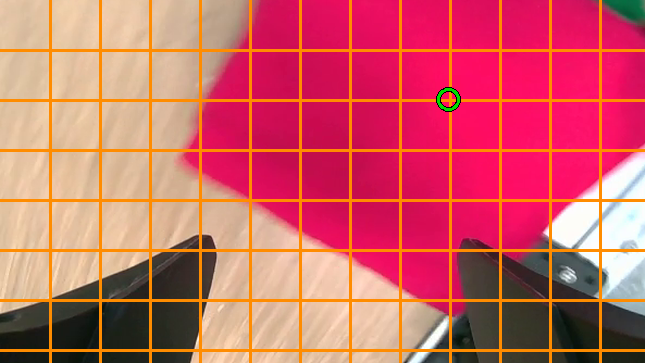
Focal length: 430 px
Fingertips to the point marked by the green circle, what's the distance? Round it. The point marked by the green circle is 15 cm away.
